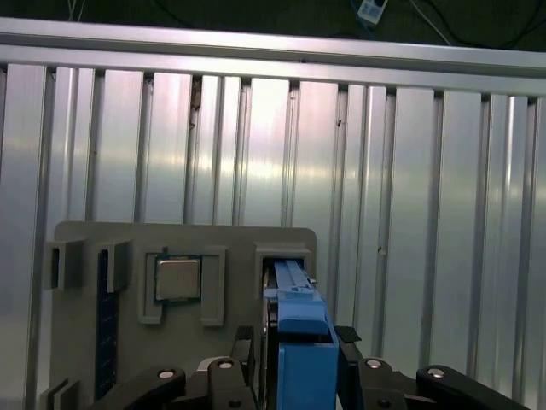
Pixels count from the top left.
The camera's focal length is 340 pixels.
> Using depth, how far is the processor chip at x=177, y=277 from the blue carrier at x=300, y=342? [mm] Roughly is fine. Digits only.
161
> From where the camera sits, does the blue carrier at x=300, y=342 lie nearer than the surface at x=176, y=257? Return a boolean.
True
> From this vantage point, how far off is the processor chip at x=177, y=277? [mm] Roughly is fine. Digits only.
256
> In this picture, how far from the camera is the surface at x=532, y=335? [mm] Roughly is fine. Digits only.
276
> Hey, which is nearer the camera, the surface at x=400, y=296 or the surface at x=335, y=338?
surface at x=335, y=338
> Calculate the distance from the surface at x=532, y=335 to the surface at x=351, y=128. [mm] Roughly is fine. Digits only.
226
> what is distance of the surface at x=351, y=128 to the camera
[mm] Roughly is fine. Digits only.
277
